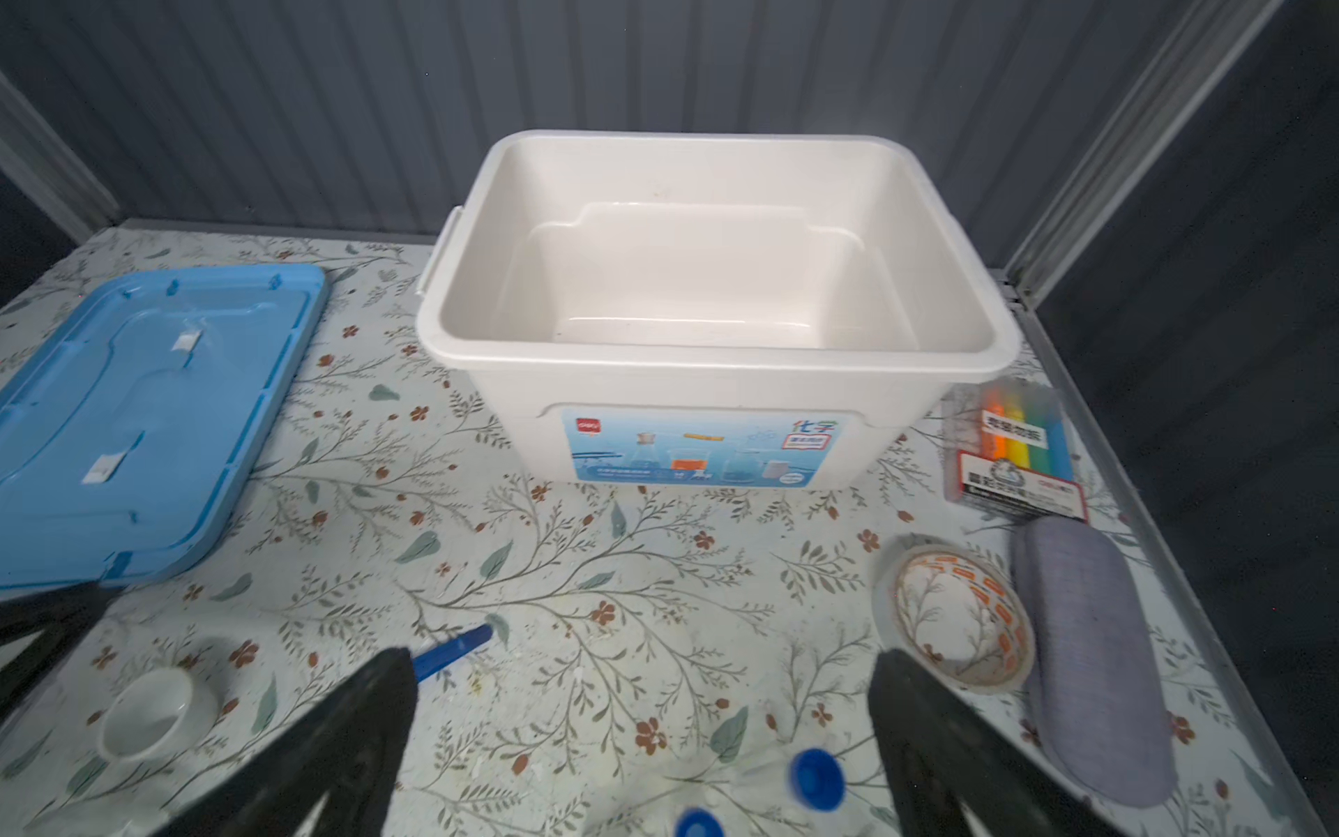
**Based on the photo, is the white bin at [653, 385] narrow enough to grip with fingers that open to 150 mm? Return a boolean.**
False

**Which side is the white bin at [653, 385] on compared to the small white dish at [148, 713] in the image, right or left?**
right

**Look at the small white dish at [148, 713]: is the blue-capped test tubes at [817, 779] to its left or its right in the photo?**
right

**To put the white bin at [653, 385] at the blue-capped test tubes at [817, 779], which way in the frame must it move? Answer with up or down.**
down

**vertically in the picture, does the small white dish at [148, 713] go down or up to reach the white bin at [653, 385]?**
up

